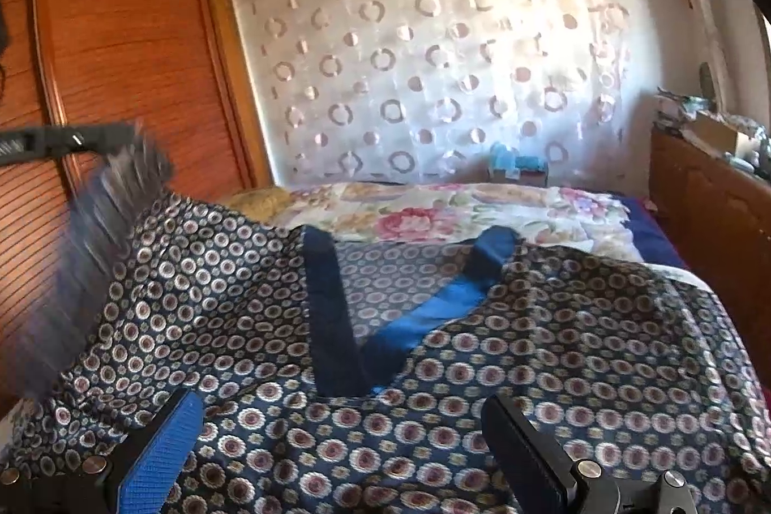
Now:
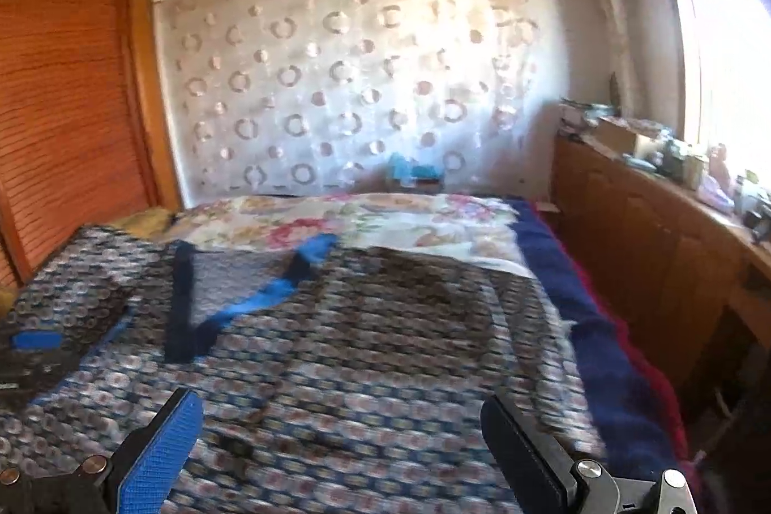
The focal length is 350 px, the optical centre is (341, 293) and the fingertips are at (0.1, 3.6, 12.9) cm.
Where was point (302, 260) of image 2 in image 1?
[486, 257]
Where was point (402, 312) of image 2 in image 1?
[614, 331]
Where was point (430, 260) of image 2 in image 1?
[626, 266]
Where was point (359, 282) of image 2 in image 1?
[555, 289]
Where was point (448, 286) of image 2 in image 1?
[656, 301]
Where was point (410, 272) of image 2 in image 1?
[607, 280]
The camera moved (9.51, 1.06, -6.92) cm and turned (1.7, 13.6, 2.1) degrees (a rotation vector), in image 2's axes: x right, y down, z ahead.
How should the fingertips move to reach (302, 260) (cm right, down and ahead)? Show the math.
In image 1: (486, 257)
Lens distortion: too large to triangulate
Depth by eye: about 38.1 cm
Right of the camera: about -4.4 cm
Down from the camera: about -3.6 cm
From the fingertips = (right, down, depth) - fingertips = (-4.4, -3.6, 38.1) - (0.1, 3.6, 12.9) = (-4.5, -7.2, 25.2) cm
If I closed now, would that point be between the fingertips? no
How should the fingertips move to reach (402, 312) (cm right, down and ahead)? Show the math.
In image 1: (614, 331)
Lens distortion: too large to triangulate
Depth by eye: about 30.4 cm
Right of the camera = (x - centre x) * depth / focal length = (402 - 341) * 30.4 / 350 = 5.3 cm
Down from the camera = (y - centre y) * depth / focal length = (312 - 293) * 30.4 / 350 = 1.7 cm
From the fingertips = (right, down, depth) - fingertips = (5.3, 1.7, 30.4) - (0.1, 3.6, 12.9) = (5.2, -1.9, 17.5) cm
If I closed now, would that point be between the fingertips? no
